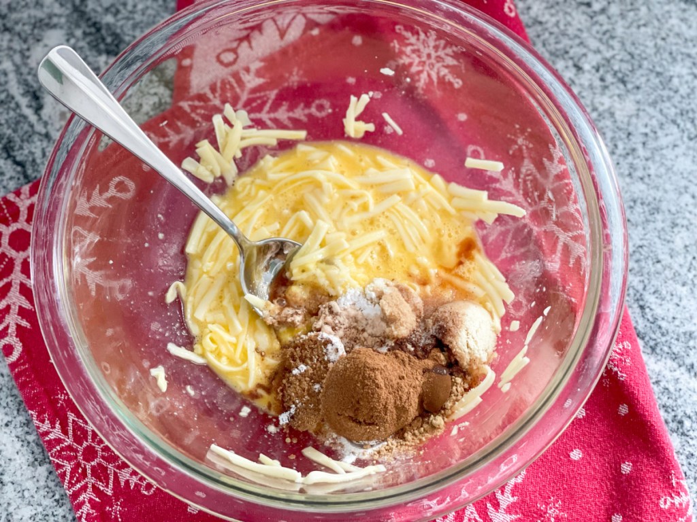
the batter in bowl depth from viewpoint (centimetres): 44.5
range to the metal spoon (centimetres): 41.5
pixel <476, 265> camera range (centimetres): 46.3
pixel <393, 247> depth (centimetres): 46.5
Euclidean distance the batter in bowl seen at <350, 294> to the metal spoon seen at <133, 139> (centimetres): 11.3
d(pixel <350, 73>, pixel <393, 247>) (centimetres): 8.3
real distance pixel <476, 265> to pixel <629, 403> (centimetres): 8.9
range to pixel <629, 403> (centimetres): 44.7
